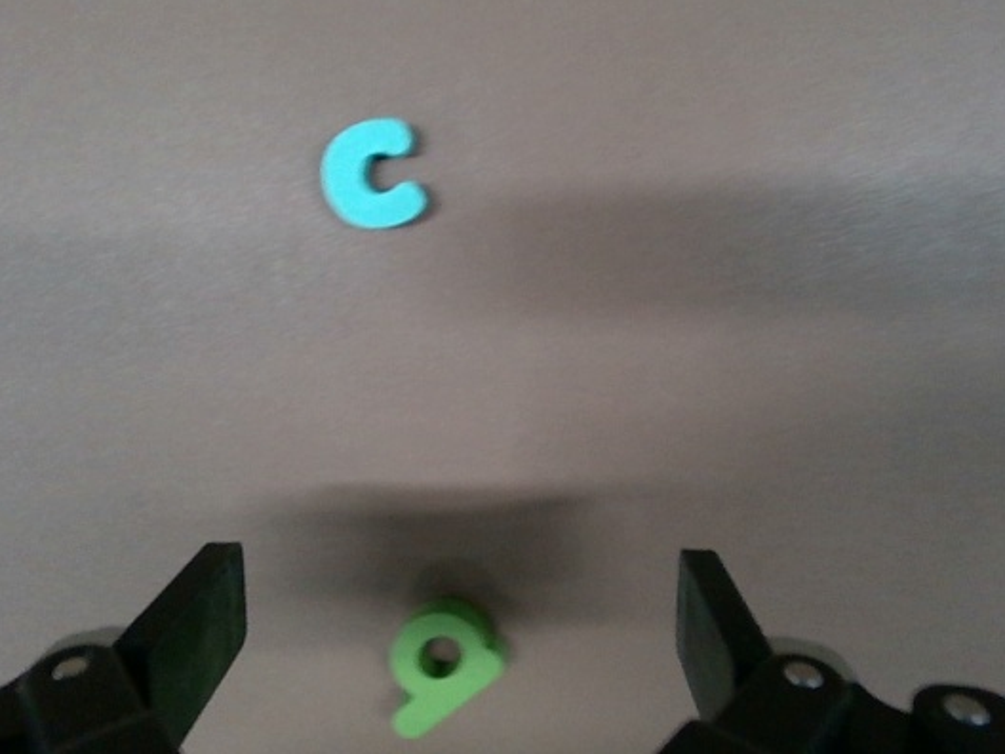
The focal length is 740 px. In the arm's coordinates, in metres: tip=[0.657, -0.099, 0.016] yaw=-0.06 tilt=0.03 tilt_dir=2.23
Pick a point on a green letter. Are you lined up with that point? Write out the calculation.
Green letter: at (442, 663)
Where the gripper would land: (469, 548)
Offset right in the image ≈ -0.007 m
Offset up in the image ≈ -0.029 m
Image right, in the arm's axes = (cos(yaw), sin(yaw)) = (cos(-0.06), sin(-0.06)) = (0.998, -0.060)
Image up, in the arm's axes = (-sin(yaw), cos(yaw)) = (0.060, 0.998)
Move = offset right × image right + offset up × image up = -0.007 × (0.998, -0.060) + (-0.029) × (0.060, 0.998) = (-0.009, -0.029) m
New position = tip + move = (0.657, -0.099) + (-0.009, -0.029) = (0.648, -0.128) m
Distance to move = √((-0.009)² + (-0.029)²) = 0.030 m
Lined up (within 0.02 m)? 0.030 ≥ 0.02, so no
